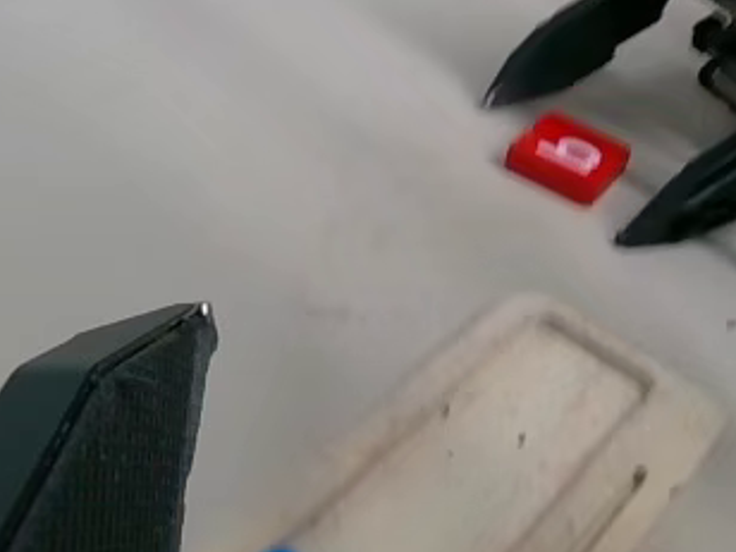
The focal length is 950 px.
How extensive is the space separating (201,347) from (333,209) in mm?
160

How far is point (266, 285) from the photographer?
0.234m

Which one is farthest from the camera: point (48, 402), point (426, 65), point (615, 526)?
point (426, 65)

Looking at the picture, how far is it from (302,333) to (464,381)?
4.0 cm

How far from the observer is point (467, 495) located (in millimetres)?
191

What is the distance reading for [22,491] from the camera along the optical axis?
0.222 feet

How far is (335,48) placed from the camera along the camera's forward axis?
0.325m

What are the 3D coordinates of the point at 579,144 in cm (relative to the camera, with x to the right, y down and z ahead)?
(6.5, -4.1, 28.5)

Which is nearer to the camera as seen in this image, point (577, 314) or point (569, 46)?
point (577, 314)

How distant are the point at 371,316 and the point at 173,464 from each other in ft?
0.455

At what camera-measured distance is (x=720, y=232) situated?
0.274 m

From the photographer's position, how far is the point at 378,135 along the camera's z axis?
0.289m

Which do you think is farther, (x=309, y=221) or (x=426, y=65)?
(x=426, y=65)

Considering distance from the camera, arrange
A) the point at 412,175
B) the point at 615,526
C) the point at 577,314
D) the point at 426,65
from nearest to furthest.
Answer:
the point at 615,526 → the point at 577,314 → the point at 412,175 → the point at 426,65

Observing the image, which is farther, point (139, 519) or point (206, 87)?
point (206, 87)

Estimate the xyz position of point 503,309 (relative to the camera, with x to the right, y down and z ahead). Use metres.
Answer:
(0.034, 0.008, 0.233)

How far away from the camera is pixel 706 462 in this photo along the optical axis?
0.208m

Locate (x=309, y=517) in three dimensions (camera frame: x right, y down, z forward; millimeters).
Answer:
(-11, 46, 182)

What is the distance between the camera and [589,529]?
0.611ft

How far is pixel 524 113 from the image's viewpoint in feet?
1.017

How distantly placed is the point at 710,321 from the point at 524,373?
0.199 ft

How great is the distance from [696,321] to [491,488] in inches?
3.37
